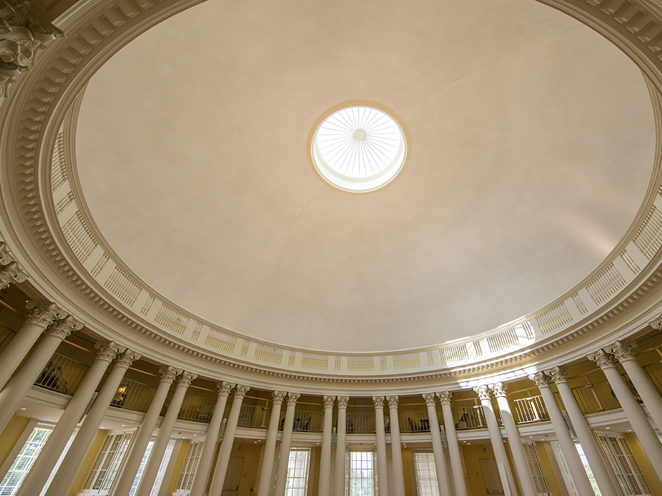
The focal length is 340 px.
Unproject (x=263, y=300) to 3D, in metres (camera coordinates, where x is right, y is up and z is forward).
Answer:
(-4.33, -3.40, 22.55)

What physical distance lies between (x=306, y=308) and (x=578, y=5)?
20.5 meters

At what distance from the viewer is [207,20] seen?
14.3m

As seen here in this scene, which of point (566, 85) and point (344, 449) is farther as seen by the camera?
point (344, 449)

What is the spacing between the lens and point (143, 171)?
17.3 meters

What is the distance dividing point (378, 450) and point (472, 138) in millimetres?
17833

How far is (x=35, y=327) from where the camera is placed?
1201 centimetres

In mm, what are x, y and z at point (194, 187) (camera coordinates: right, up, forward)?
(-7309, 3265, 19036)

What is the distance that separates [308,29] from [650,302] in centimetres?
1743

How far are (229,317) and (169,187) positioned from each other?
841 cm

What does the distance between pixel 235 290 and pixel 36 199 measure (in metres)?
12.5

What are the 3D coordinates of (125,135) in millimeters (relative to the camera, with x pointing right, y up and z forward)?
(-9201, 5072, 15996)

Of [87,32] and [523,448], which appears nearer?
[87,32]

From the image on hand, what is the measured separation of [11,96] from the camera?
290 inches

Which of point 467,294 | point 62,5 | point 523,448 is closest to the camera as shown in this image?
point 62,5

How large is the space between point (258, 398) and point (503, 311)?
1584cm

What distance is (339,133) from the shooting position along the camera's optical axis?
21.1 m

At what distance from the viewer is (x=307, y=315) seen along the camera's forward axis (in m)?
23.6

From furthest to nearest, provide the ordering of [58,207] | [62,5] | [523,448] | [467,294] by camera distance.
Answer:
[467,294] > [523,448] > [58,207] > [62,5]

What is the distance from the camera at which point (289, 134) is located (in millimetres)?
19045

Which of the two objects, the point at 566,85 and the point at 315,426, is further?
the point at 315,426

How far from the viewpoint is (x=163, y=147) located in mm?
17366

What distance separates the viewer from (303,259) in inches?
901
